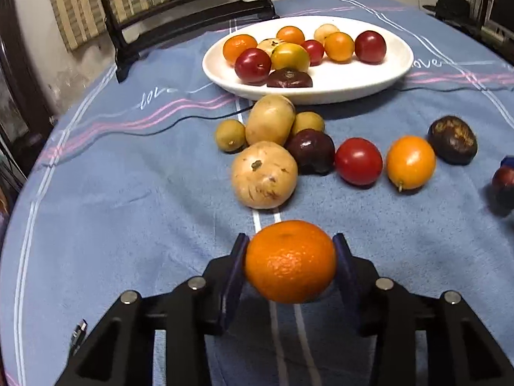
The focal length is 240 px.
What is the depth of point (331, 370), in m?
0.09
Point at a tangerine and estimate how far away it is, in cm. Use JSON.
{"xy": [291, 266], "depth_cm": 9.1}
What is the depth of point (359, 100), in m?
0.21
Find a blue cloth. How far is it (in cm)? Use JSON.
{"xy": [136, 203], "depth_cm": 15.9}
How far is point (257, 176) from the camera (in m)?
0.13
